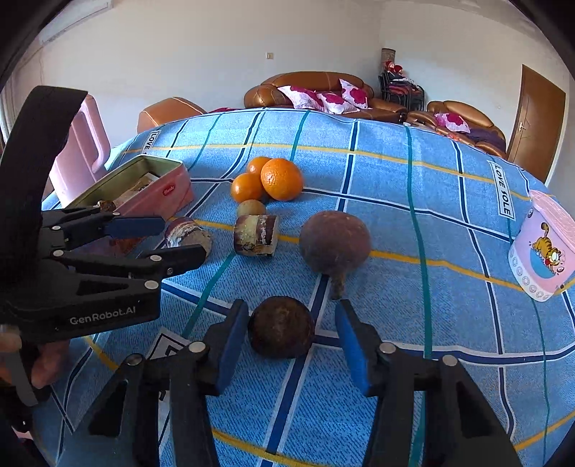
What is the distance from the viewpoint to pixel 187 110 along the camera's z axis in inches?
36.26

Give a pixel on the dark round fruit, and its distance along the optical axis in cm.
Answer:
[281,327], 11.3 cm

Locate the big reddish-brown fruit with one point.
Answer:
(335, 244)

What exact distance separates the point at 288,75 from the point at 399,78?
1.945 m

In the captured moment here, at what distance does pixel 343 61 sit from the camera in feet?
7.690

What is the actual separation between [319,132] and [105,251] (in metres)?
0.298

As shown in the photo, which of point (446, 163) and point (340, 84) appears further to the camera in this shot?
point (340, 84)

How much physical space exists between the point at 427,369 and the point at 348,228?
0.095 meters

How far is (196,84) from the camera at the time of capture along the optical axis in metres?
1.636

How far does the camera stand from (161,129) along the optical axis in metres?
0.353

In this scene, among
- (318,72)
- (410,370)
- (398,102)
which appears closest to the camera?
(410,370)

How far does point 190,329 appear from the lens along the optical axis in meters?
0.132

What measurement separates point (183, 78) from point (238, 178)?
2291 mm

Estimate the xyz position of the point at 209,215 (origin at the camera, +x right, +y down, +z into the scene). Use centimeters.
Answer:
(-8.3, -3.3, 21.7)

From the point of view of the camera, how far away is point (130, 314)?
78 mm

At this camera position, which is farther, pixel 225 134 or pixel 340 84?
pixel 340 84

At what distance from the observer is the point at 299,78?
204.0 centimetres

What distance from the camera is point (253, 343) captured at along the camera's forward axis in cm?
11.4

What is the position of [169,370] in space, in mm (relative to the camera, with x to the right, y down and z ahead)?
(-45, 46, 64)
